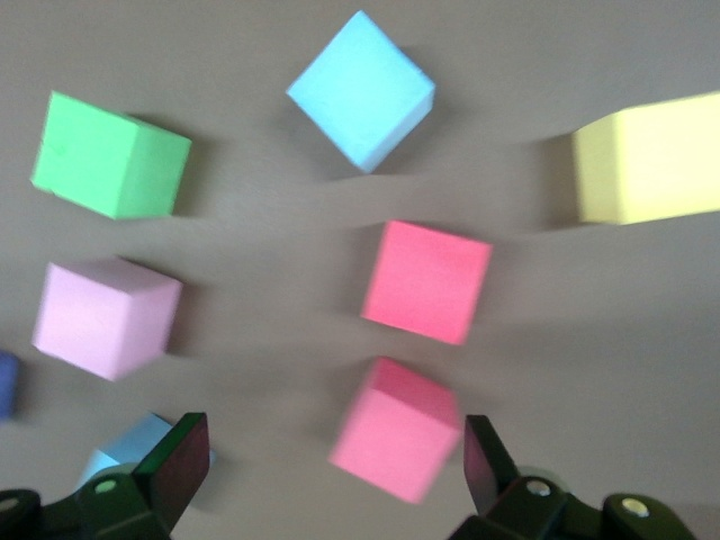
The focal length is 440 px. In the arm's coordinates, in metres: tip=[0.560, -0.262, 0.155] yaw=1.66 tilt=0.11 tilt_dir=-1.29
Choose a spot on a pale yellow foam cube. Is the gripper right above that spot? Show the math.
Pale yellow foam cube: at (648, 158)
Where the gripper would land: (374, 333)
Offset right in the picture ≈ 0.153 m
Offset up in the picture ≈ 0.112 m
Picture right, in the arm's axes = (cos(yaw), sin(yaw)) = (cos(1.66), sin(1.66)) = (-0.089, 0.996)
Picture up, in the arm's axes = (-sin(yaw), cos(yaw)) = (-0.996, -0.089)
Move = offset right * picture right + offset up * picture up = 0.153 * (-0.089, 0.996) + 0.112 * (-0.996, -0.089) = (-0.125, 0.142) m
Goal = tip + move = (0.560, -0.262) + (-0.125, 0.142) = (0.435, -0.120) m
Length of the move = sqrt((-0.125)^2 + 0.142^2) = 0.189 m
Lined up (within 0.02 m)? 0.189 >= 0.02, so no
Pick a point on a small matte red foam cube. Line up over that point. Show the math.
Small matte red foam cube: at (425, 284)
Where the gripper would land: (374, 333)
Offset right in the picture ≈ 0.036 m
Offset up in the picture ≈ 0.045 m
Picture right, in the arm's axes = (cos(yaw), sin(yaw)) = (cos(1.66), sin(1.66)) = (-0.089, 0.996)
Picture up, in the arm's axes = (-sin(yaw), cos(yaw)) = (-0.996, -0.089)
Move = offset right * picture right + offset up * picture up = 0.036 * (-0.089, 0.996) + 0.045 * (-0.996, -0.089) = (-0.048, 0.032) m
Goal = tip + move = (0.560, -0.262) + (-0.048, 0.032) = (0.512, -0.230) m
Length of the move = sqrt((-0.048)^2 + 0.032^2) = 0.058 m
Lined up to begin with (within 0.02 m)? 0.058 >= 0.02, so no
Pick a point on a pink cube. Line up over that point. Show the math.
Pink cube: at (401, 432)
Where the gripper would land: (374, 333)
Offset right in the picture ≈ 0.021 m
Offset up in the picture ≈ -0.049 m
Picture right, in the arm's axes = (cos(yaw), sin(yaw)) = (cos(1.66), sin(1.66)) = (-0.089, 0.996)
Picture up, in the arm's axes = (-sin(yaw), cos(yaw)) = (-0.996, -0.089)
Move = offset right * picture right + offset up * picture up = 0.021 * (-0.089, 0.996) + (-0.049) * (-0.996, -0.089) = (0.047, 0.025) m
Goal = tip + move = (0.560, -0.262) + (0.047, 0.025) = (0.607, -0.237) m
Length of the move = sqrt(0.047^2 + 0.025^2) = 0.053 m
Lined up to begin with (within 0.02 m)? 0.053 >= 0.02, so no
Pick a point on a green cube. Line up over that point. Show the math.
Green cube: at (108, 162)
Where the gripper would land: (374, 333)
Offset right in the picture ≈ -0.156 m
Offset up in the picture ≈ 0.122 m
Picture right, in the arm's axes = (cos(yaw), sin(yaw)) = (cos(1.66), sin(1.66)) = (-0.089, 0.996)
Picture up, in the arm's axes = (-sin(yaw), cos(yaw)) = (-0.996, -0.089)
Move = offset right * picture right + offset up * picture up = -0.156 * (-0.089, 0.996) + 0.122 * (-0.996, -0.089) = (-0.108, -0.166) m
Goal = tip + move = (0.560, -0.262) + (-0.108, -0.166) = (0.452, -0.428) m
Length of the move = sqrt((-0.108)^2 + (-0.166)^2) = 0.198 m
Lined up to begin with (within 0.02 m)? 0.198 >= 0.02, so no
